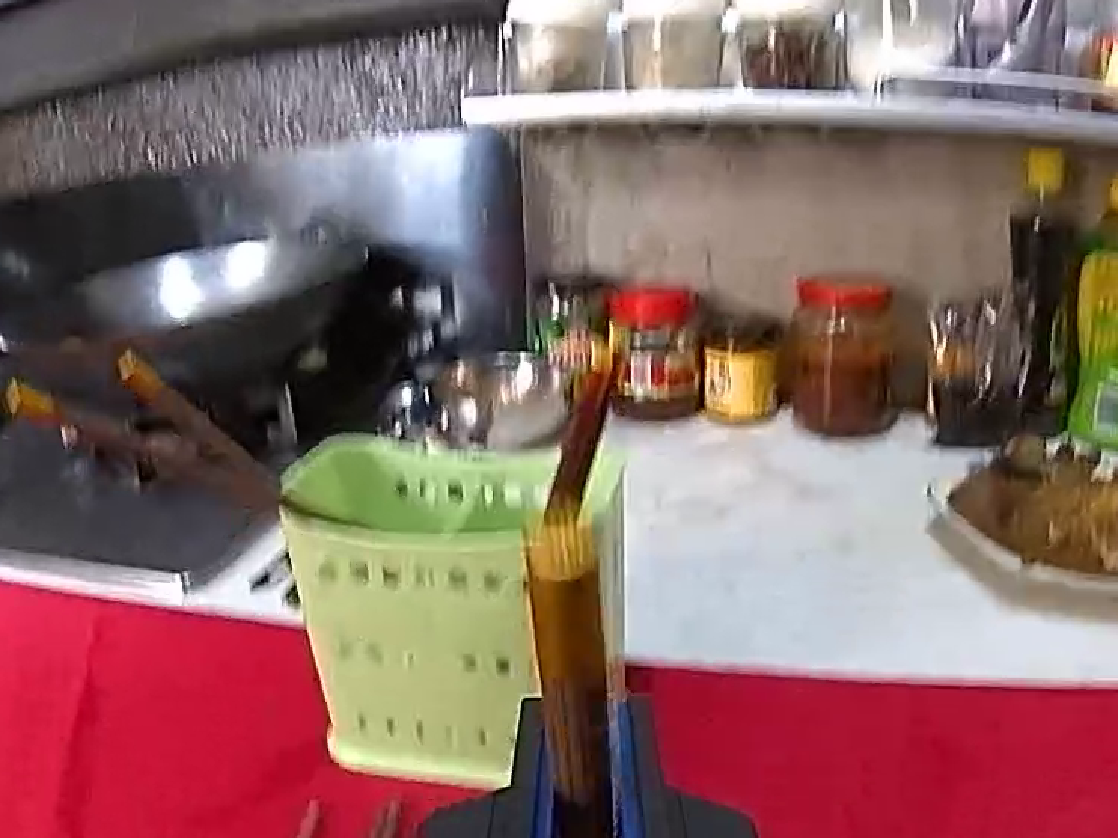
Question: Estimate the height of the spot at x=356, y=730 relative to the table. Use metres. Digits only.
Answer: 0.020

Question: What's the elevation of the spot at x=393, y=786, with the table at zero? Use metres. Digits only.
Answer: 0.000

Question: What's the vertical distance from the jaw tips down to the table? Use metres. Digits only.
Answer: 0.202

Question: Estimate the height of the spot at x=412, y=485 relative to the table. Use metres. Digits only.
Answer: 0.115

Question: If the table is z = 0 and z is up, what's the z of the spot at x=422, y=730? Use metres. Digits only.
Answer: 0.025

